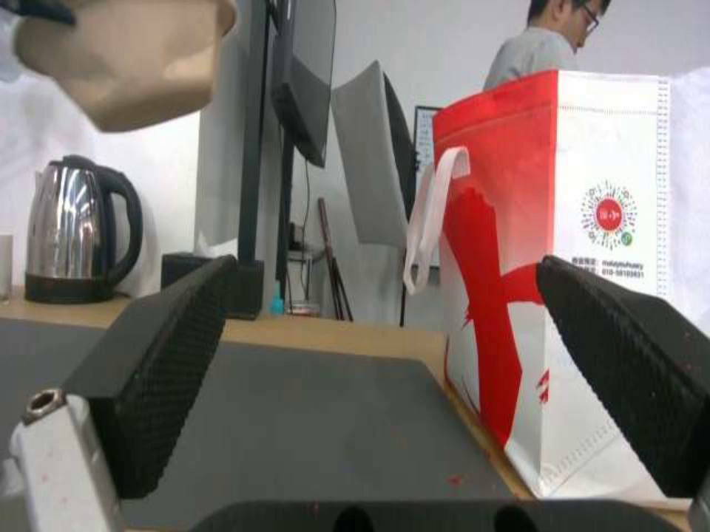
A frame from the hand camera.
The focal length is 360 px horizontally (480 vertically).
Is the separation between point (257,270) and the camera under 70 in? Yes.
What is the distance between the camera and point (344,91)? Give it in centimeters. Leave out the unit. 189.5
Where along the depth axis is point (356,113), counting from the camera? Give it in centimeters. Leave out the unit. 188.8
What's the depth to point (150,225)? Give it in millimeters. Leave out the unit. 888
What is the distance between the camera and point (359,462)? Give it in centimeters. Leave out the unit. 33.7
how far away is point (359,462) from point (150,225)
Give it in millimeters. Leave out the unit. 790
